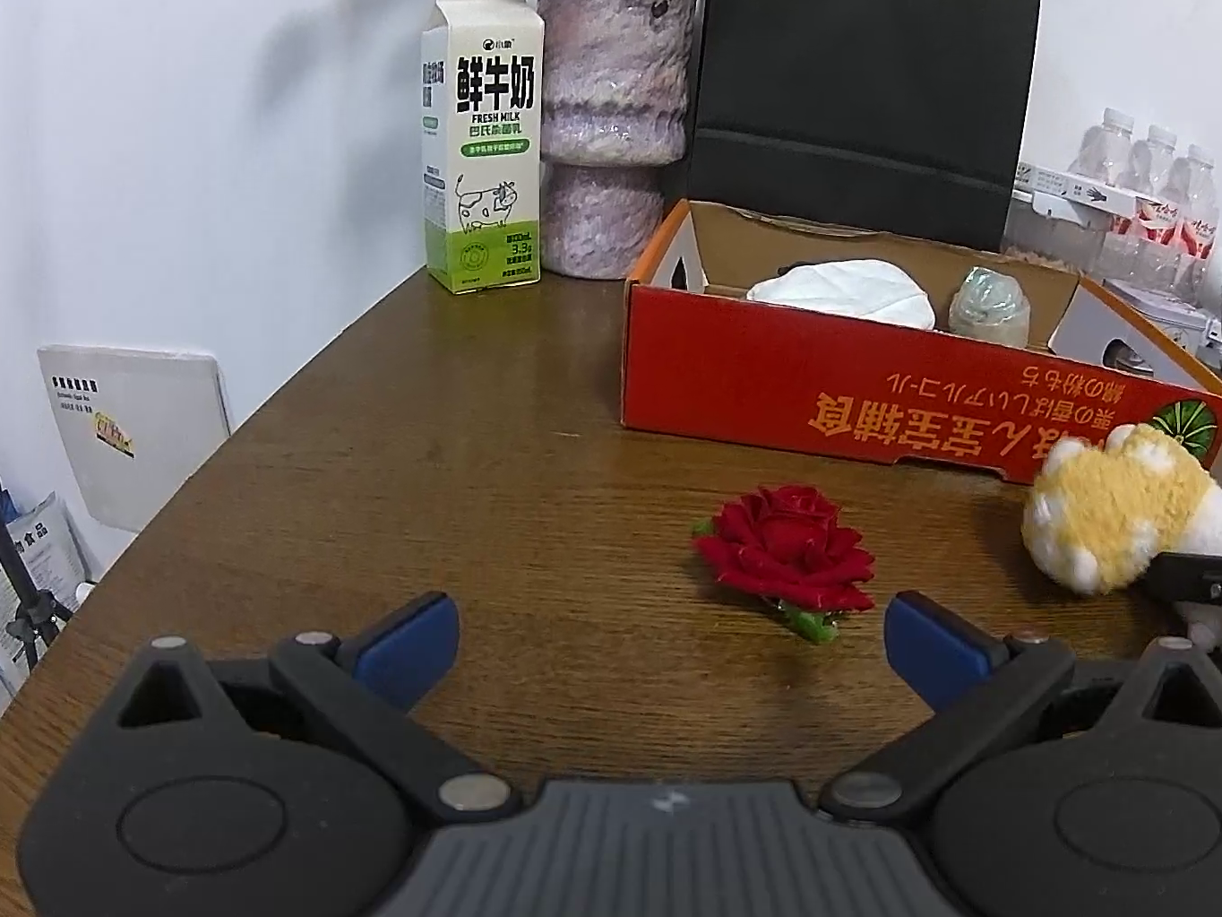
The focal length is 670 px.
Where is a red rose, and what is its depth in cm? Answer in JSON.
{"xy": [782, 545], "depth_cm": 20.2}
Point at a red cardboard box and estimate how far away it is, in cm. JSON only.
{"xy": [727, 367], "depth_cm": 28.9}
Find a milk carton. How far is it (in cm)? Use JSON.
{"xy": [484, 30], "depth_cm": 38.0}
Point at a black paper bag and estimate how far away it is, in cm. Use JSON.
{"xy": [866, 59], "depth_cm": 42.3}
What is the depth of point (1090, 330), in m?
0.427
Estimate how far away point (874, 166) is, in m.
0.460
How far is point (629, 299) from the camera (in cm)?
28.1
